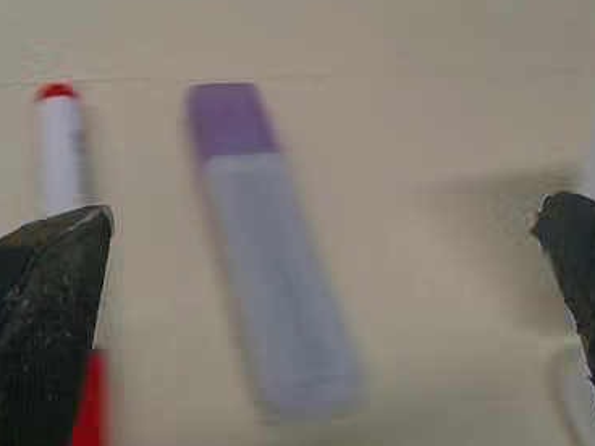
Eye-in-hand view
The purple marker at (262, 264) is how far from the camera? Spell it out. Nineteen centimetres.
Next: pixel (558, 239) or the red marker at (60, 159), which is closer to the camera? Pixel (558, 239).
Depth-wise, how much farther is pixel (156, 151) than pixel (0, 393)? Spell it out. Fifteen centimetres.
